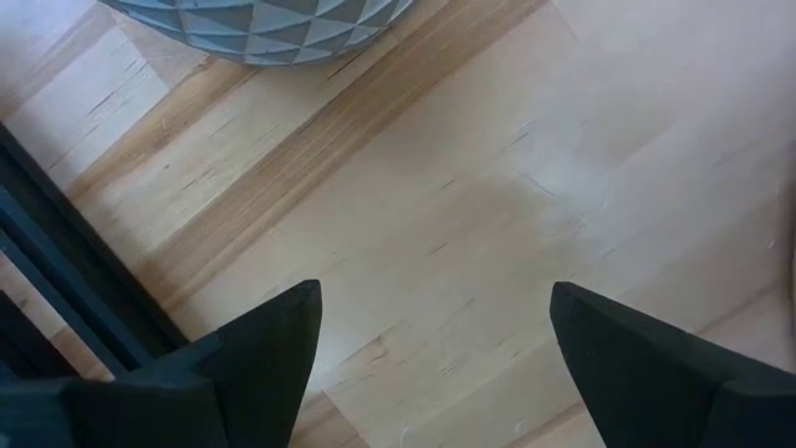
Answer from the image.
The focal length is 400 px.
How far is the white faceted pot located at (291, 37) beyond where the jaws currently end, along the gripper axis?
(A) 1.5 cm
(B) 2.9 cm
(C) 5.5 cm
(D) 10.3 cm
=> B
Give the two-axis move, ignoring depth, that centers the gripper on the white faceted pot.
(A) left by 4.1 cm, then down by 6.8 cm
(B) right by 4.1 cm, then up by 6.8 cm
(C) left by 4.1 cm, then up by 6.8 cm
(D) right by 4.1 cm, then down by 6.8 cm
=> C
